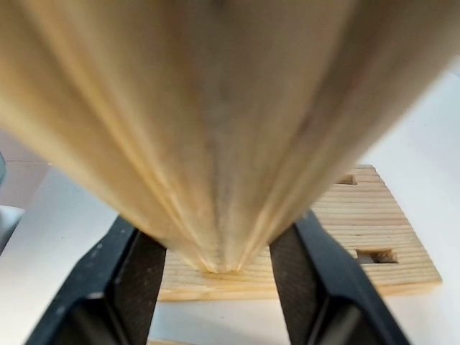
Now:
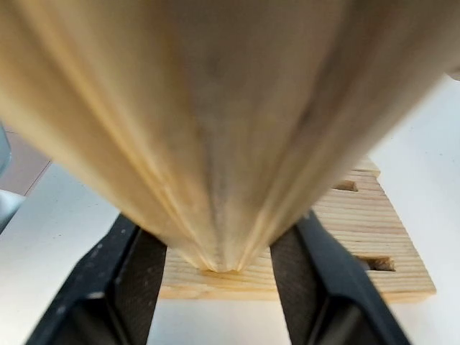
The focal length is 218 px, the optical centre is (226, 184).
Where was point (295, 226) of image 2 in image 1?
on the gripper
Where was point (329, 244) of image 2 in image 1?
on the gripper
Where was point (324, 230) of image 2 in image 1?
on the gripper
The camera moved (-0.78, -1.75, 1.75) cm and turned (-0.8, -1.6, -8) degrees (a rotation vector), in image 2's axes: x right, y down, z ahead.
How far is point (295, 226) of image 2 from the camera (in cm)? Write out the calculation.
Match in image 1: it moves with the camera, so can't triangulate
Depth ≈ 6.6 cm
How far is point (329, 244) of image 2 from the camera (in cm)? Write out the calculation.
Match in image 1: it moves with the camera, so can't triangulate
Depth ≈ 6.2 cm
